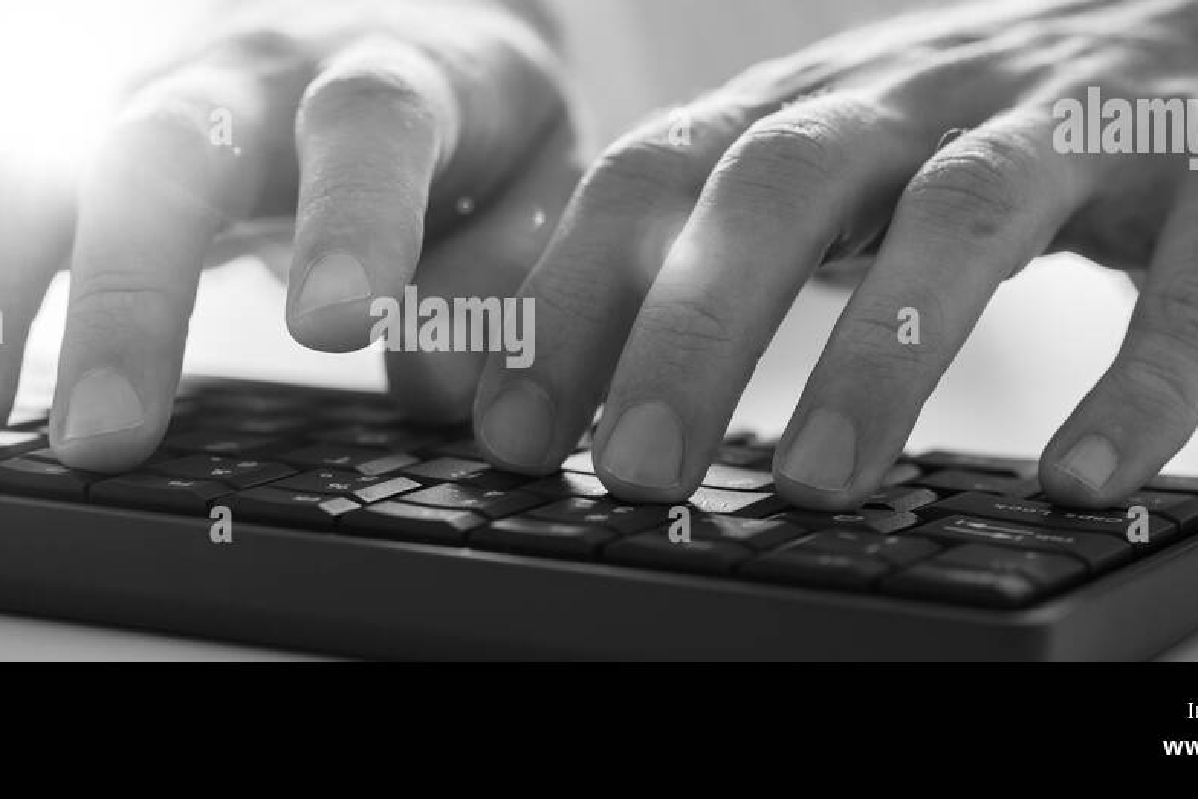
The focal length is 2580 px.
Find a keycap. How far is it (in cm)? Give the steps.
Position in the image: (1050, 515)
Endpoints: (922, 509), (1178, 532)
Span in the image = sqrt((1178 - 922)^2 + (532 - 509)^2) = 257 px
True span ≈ 4.0 cm
Distance = focal length * true span / span in the image = 2580 * 4.0 / 257 = 40.2 cm
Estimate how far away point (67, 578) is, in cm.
39.7
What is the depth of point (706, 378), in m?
0.418
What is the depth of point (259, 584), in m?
0.383
